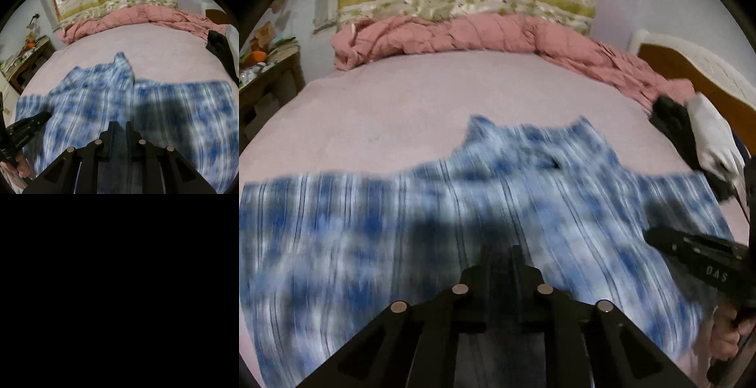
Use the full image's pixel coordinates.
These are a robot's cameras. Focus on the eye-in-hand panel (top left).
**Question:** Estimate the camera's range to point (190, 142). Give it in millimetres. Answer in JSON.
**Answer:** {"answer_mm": 81}

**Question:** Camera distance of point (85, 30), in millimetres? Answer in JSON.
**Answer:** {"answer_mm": 663}

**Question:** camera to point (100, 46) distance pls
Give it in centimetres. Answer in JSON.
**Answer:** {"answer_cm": 38.5}

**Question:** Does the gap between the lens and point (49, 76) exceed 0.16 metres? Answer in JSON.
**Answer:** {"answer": true}

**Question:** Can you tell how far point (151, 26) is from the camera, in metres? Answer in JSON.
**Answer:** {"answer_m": 0.478}

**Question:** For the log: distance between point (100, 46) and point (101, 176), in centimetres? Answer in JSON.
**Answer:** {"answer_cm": 46.9}

